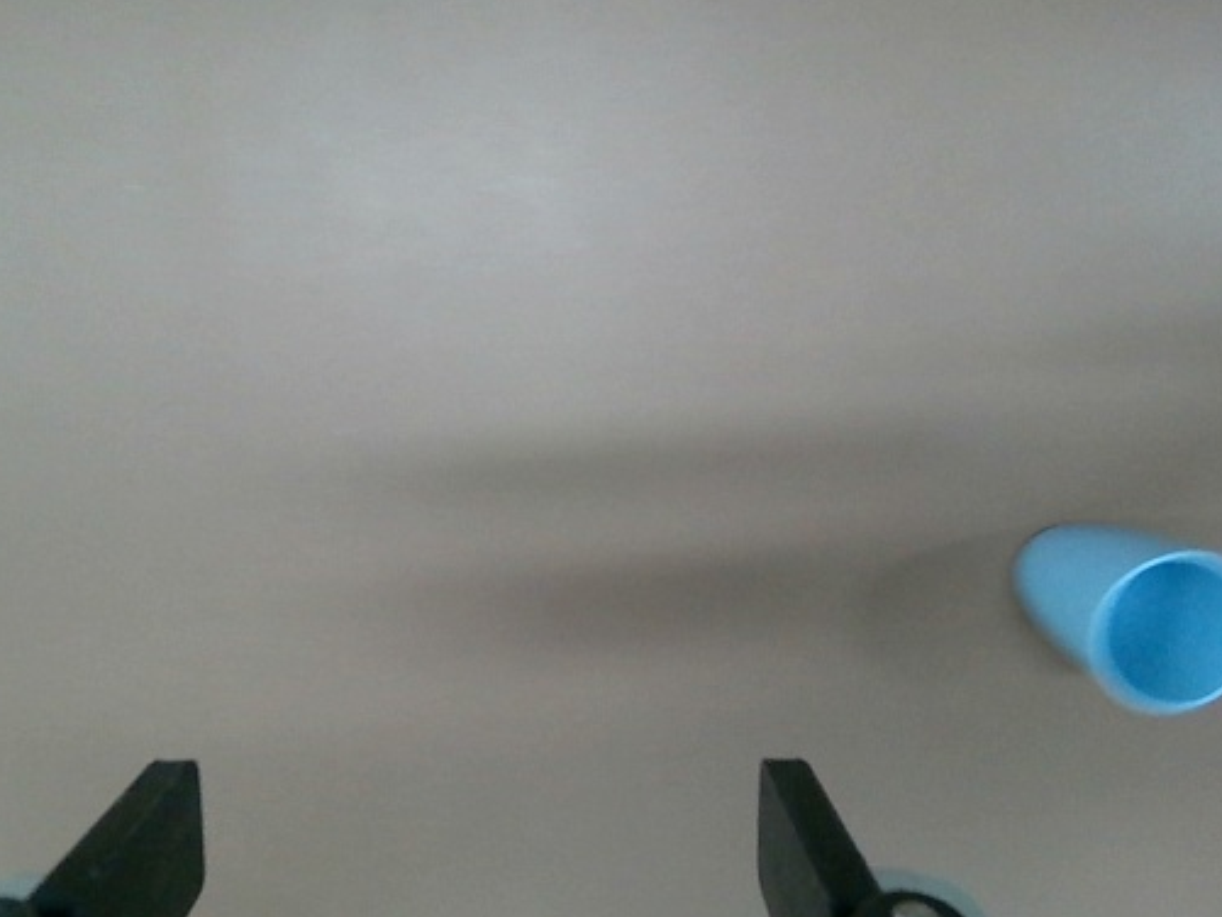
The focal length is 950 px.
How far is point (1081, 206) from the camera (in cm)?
51.3
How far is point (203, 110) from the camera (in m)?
0.51
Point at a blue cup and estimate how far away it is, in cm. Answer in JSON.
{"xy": [1159, 618], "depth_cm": 51.6}
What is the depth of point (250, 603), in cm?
54.9
